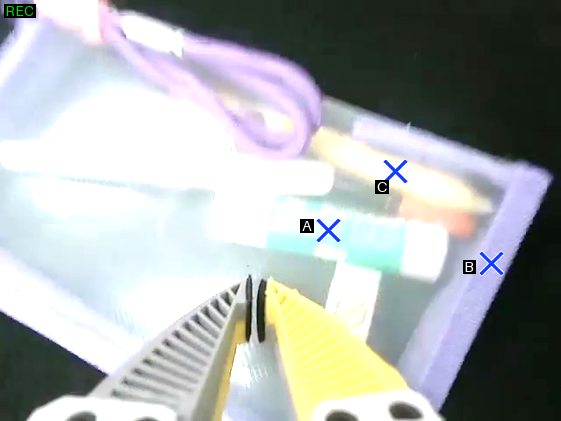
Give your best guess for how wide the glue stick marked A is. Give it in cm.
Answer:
2.2 cm
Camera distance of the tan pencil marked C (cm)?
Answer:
16.6 cm
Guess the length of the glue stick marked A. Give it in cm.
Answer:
9.9 cm
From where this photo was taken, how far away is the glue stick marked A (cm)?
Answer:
16.5 cm
